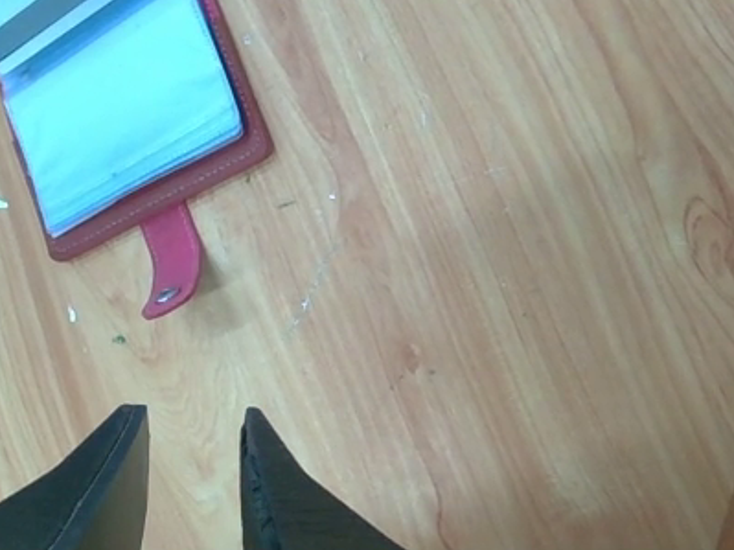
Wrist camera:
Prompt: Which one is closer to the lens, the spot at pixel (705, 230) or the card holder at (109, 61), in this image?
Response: the spot at pixel (705, 230)

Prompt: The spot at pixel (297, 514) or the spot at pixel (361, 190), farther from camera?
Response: the spot at pixel (361, 190)

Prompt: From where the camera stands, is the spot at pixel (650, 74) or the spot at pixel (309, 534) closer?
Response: the spot at pixel (309, 534)

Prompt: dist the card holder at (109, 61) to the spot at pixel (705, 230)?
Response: 21.6 cm

